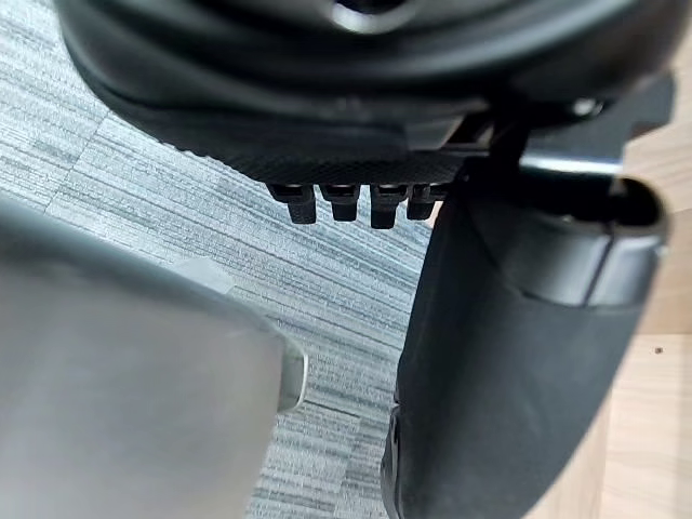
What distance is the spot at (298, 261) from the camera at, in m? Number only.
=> 0.494
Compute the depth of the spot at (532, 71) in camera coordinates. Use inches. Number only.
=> 1.6
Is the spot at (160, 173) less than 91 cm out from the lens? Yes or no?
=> Yes.
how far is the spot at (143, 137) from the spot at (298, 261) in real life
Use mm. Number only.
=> 260
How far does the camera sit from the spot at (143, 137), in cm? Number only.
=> 42.8
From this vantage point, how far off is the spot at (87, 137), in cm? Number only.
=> 40.2
